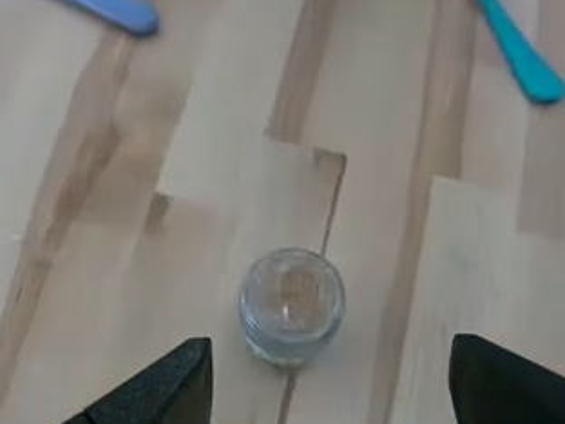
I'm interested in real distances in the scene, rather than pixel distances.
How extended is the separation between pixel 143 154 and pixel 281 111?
74mm

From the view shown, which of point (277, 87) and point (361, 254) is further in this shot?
point (277, 87)

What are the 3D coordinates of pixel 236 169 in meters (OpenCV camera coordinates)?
(-0.023, -0.021, 0.293)

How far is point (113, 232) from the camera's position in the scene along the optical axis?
0.28 meters

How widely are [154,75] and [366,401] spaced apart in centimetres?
19.7

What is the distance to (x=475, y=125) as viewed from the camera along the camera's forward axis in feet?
1.01

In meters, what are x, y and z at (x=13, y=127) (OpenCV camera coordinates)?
(-0.136, -0.042, 0.299)

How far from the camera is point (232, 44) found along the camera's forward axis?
32.6 cm

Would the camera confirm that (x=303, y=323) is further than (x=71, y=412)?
No

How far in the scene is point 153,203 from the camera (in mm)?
284

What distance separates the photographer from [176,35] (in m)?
0.33

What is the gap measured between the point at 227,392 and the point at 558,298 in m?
0.16

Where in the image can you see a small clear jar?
[290, 303]

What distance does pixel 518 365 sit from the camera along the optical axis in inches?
3.51

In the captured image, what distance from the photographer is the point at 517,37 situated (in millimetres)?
330

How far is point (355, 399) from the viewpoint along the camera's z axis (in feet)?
0.81

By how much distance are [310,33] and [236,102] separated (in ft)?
0.20

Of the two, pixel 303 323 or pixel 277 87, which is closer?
pixel 303 323
